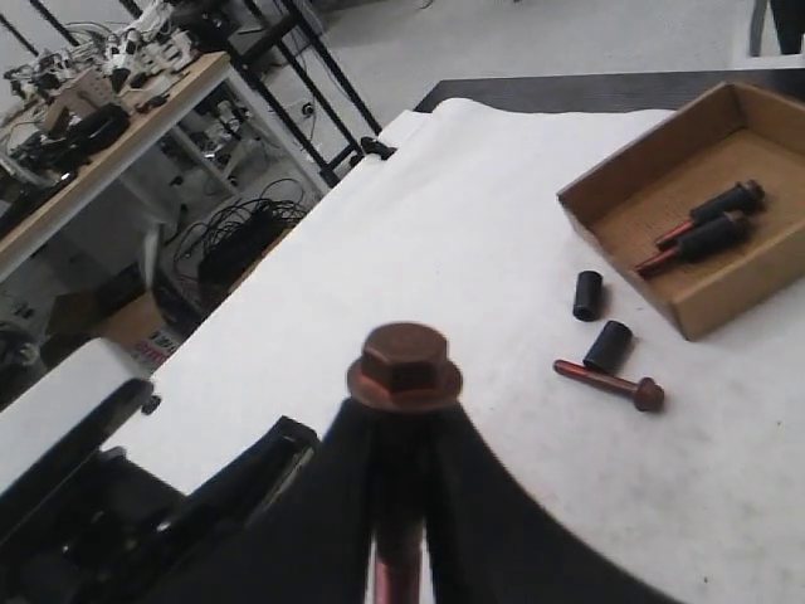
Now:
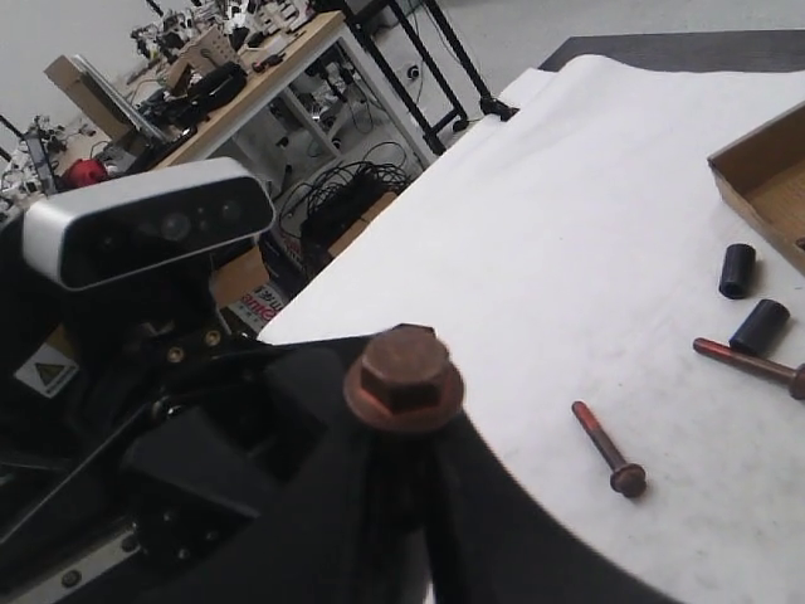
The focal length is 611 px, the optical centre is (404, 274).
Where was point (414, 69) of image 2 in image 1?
[308, 106]
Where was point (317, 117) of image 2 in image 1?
[212, 155]
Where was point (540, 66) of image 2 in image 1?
[415, 107]
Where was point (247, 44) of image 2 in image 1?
[129, 85]
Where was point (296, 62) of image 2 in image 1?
[181, 102]
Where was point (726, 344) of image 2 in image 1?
[580, 364]
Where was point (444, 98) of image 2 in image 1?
[339, 134]
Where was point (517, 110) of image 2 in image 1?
[395, 149]
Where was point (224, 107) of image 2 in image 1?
[106, 150]
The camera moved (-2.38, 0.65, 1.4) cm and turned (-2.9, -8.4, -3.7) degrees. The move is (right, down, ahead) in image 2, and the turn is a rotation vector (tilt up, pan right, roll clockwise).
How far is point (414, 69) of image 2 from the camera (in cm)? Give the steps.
In image 1: (308, 106)
Lens distortion: small
Corrected for the turn = (308, 106) rotated by (2.9, 8.4, 3.7) degrees = (410, 71)
Disparity in x = 410 - 414 = -4 px, too small to triangulate
Depth by eye ≈ 324.4 cm
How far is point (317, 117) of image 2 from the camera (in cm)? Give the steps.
In image 1: (212, 155)
Lens distortion: small
Corrected for the turn = (212, 155) rotated by (2.9, 8.4, 3.7) degrees = (314, 118)
Disparity in x = 314 - 317 = -3 px, too small to triangulate
Depth by eye ≈ 348.1 cm
